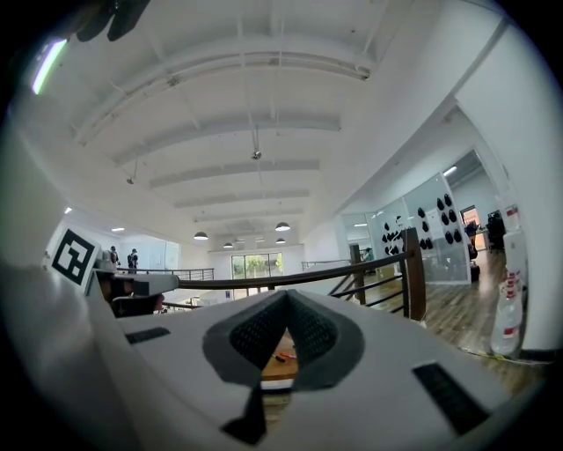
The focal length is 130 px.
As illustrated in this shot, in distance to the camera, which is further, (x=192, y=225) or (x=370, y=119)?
(x=192, y=225)

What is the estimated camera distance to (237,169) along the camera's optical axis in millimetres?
3437

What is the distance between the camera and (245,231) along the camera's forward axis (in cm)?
648.7

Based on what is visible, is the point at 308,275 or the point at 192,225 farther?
the point at 192,225

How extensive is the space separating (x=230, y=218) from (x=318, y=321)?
5755 mm

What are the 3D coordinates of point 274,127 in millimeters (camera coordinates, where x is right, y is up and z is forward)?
(-233, 1867, 2216)

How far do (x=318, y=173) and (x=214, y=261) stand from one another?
238.10 inches

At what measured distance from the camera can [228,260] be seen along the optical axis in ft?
19.702

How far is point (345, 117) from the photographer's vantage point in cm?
215.1

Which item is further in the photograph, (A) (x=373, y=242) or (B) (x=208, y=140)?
(A) (x=373, y=242)

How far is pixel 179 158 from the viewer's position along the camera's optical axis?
2584 mm

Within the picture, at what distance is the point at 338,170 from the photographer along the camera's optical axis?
9.289ft

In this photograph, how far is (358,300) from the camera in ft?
7.581

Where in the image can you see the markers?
(280, 358)

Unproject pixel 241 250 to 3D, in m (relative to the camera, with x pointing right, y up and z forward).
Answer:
(-2.203, -1.281, 6.155)

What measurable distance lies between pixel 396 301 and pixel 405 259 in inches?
70.76

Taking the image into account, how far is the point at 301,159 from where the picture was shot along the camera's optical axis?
138.15 inches

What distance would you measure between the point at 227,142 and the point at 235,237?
474.7 cm
